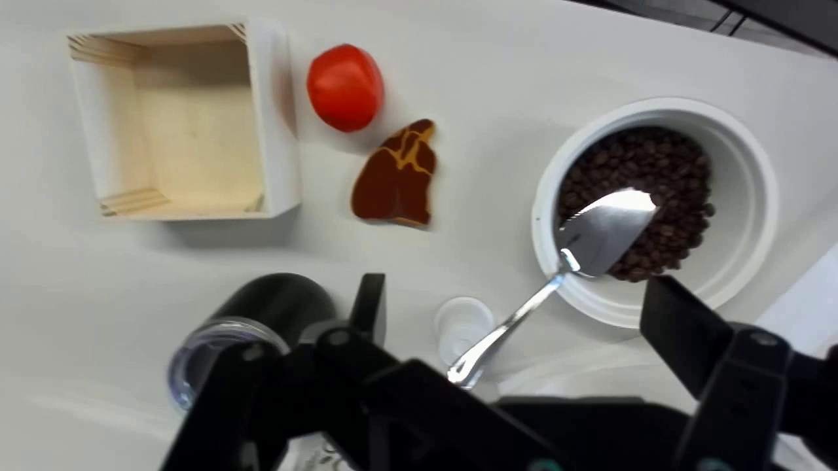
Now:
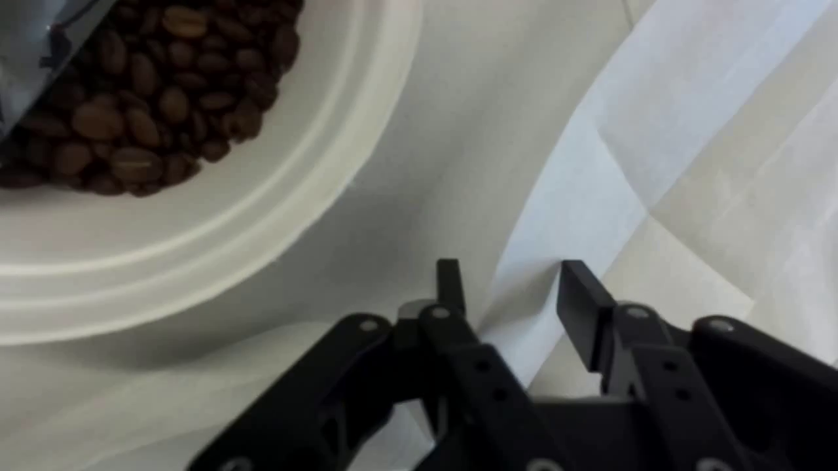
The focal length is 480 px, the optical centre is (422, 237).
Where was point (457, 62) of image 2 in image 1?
[775, 228]
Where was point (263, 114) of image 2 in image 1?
[688, 251]
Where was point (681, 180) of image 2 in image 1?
out of view
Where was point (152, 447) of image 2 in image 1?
[621, 372]
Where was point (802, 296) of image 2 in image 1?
out of view
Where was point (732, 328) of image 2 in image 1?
on the gripper
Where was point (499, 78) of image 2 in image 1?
[796, 235]
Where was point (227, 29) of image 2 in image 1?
[683, 223]
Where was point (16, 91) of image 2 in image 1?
[621, 247]
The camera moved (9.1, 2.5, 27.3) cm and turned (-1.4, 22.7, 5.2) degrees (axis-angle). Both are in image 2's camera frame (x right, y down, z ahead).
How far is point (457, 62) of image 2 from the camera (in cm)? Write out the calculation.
Same point in image 1: (775, 228)
Lens distortion: small
With the camera's turn undone = (775, 228) rotated by (1.4, -22.7, -5.2) degrees = (537, 200)
Parallax in y = 200 - 62 = 138 px
Pixels from centre = 200 - 237 = -37 px
Depth = (focal length * move down - pixels from centre * move ahead) / parallax = (480 * 2.5 - (-37) * 27.3) / 138 = (1200 - (-1010.1)) / 138 = 2210.1 / 138 = 16.0 cm
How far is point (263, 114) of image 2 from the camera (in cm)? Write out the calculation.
Same point in image 1: (688, 251)
Lens distortion: small
With the camera's turn undone = (688, 251) rotated by (1.4, -22.7, -5.2) degrees = (475, 225)
Parallax in x = 475 - 263 = 212 px
Pixels from centre = 475 - 422 = 53 px
Depth = (focal length * move right - pixels from centre * move ahead) / parallax = (480 * 9.1 - 53 * 27.3) / 212 = (4368 - 1446.9) / 212 = 2921.1 / 212 = 13.8 cm
